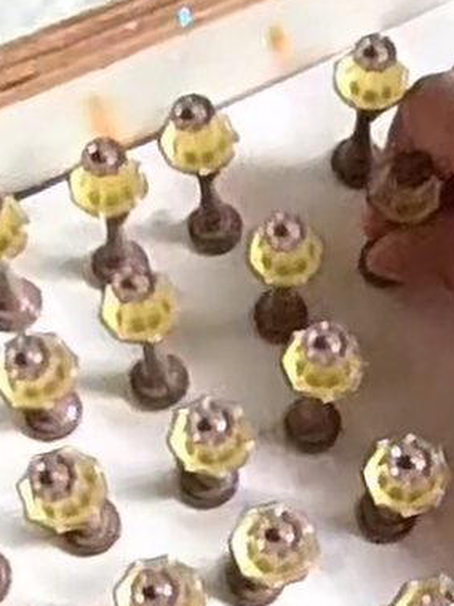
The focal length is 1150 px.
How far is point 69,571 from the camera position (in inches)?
11.43

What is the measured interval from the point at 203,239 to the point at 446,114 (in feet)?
0.282

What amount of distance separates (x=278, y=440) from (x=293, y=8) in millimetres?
119

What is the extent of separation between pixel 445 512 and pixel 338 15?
0.143 meters

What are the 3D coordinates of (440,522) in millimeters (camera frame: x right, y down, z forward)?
(56, 58, 297)

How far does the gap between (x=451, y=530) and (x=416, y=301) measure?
0.209ft

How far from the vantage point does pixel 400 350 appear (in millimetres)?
311

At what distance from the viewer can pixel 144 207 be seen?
33.4cm

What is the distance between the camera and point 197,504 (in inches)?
11.67

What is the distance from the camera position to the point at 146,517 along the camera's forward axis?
0.296 m

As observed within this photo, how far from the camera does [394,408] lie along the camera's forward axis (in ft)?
1.005

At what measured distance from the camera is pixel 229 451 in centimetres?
25.8

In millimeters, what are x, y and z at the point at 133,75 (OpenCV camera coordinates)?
(-24, -59, 316)

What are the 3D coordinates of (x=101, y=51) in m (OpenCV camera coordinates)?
(-0.032, -0.064, 0.307)

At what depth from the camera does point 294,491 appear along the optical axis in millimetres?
300

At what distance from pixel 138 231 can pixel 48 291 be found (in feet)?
0.100

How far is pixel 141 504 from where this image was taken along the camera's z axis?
0.297m
